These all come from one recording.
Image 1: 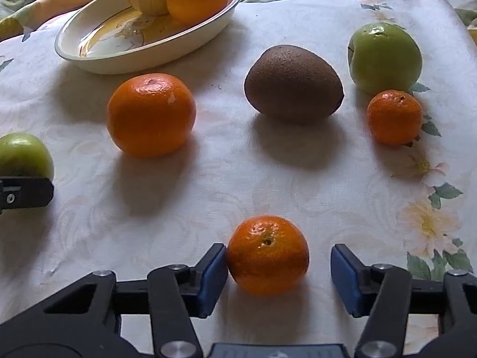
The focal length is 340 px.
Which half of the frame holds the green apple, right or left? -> Right.
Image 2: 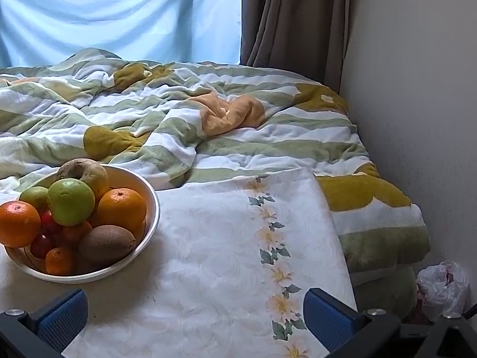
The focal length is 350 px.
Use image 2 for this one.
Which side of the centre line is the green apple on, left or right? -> Left.
